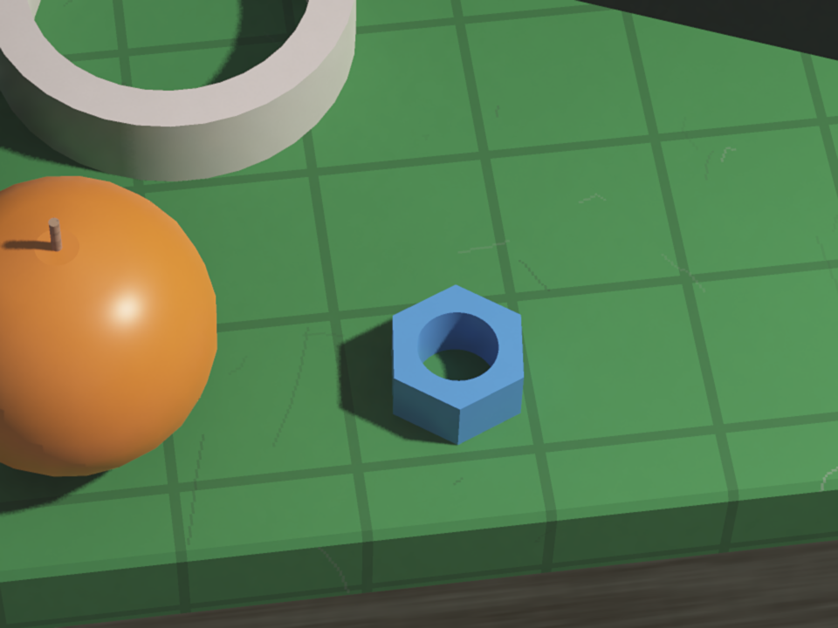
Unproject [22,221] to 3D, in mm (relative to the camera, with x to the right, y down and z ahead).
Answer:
(-93, -22, 778)

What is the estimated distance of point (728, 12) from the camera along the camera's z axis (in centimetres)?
89.1

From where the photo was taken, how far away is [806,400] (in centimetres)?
83.4

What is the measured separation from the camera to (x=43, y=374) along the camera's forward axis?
0.77 metres

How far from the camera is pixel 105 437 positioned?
2.553 ft

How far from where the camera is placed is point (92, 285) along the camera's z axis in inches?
30.28

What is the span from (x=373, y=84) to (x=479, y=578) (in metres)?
0.14

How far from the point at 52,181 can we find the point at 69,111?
0.06 metres

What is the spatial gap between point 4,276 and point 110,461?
5.3cm

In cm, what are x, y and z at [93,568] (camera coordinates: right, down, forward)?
(-7.9, 6.2, 80.4)

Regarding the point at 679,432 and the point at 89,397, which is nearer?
the point at 89,397

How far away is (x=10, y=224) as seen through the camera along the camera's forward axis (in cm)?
77.8

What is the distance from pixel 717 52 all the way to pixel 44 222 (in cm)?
21.2

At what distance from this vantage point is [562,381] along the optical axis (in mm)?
836

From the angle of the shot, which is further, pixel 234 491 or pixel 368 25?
pixel 368 25

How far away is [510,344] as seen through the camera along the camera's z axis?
821mm

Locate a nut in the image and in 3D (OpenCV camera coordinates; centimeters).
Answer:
(457, 331), at (1.0, 0.4, 83.3)
